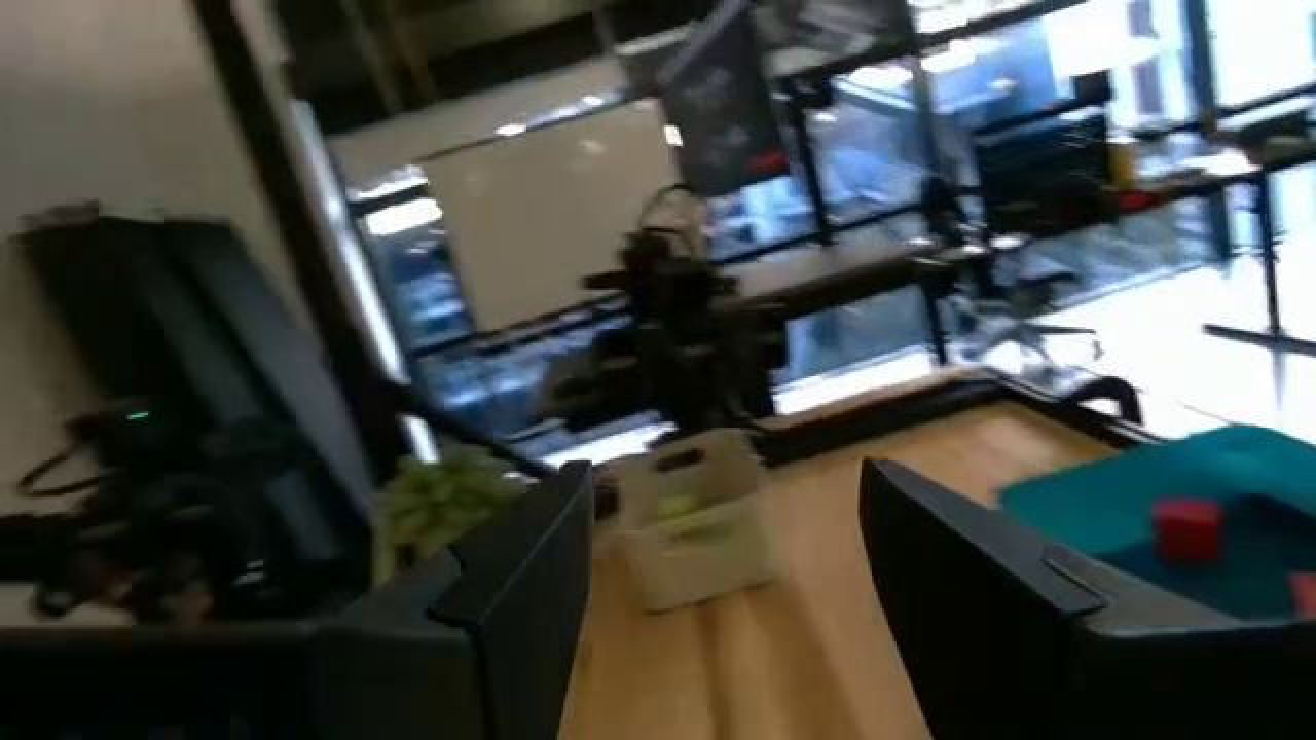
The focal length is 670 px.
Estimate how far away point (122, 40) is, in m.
2.672
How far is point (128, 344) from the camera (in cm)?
240.4
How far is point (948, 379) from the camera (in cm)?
86.0
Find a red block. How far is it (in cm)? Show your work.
Location: (1185, 516)
Edge pixels: (1187, 500), (1187, 562)
Size in pixels = 562 - 500 = 62 px
Actual size ≈ 4.0 cm
Distance from the camera = focal length * actual size / size in pixels = 670 * 4.0 / 62 = 43.2 cm
